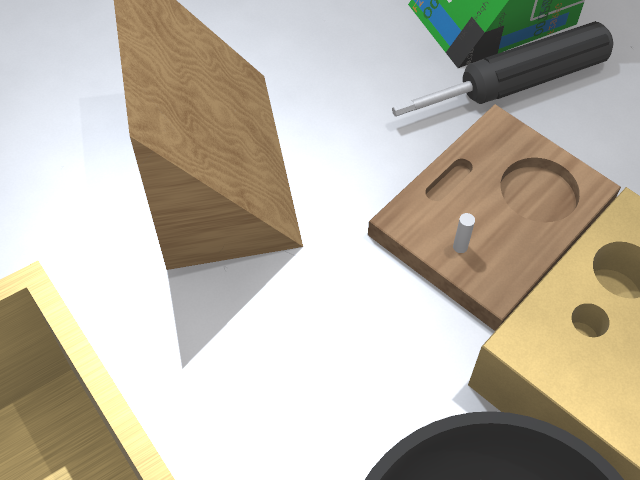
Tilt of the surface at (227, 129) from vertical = 34 degrees
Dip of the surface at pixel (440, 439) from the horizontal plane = 85 degrees
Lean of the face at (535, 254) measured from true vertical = 90 degrees
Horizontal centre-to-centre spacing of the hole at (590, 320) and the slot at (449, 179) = 9 cm
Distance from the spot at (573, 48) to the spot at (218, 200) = 19 cm
